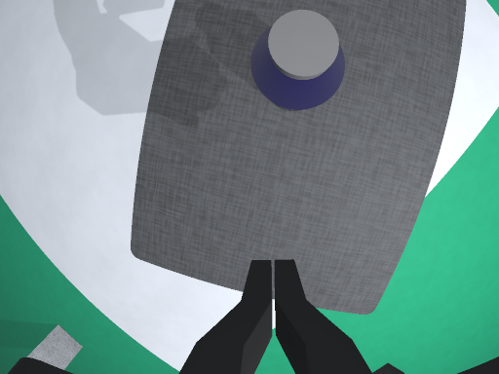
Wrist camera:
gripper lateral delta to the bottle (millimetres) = right 10
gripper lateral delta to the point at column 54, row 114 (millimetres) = left 290
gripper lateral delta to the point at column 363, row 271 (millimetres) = right 111
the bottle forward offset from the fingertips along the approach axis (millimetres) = 16
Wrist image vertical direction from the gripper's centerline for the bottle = up
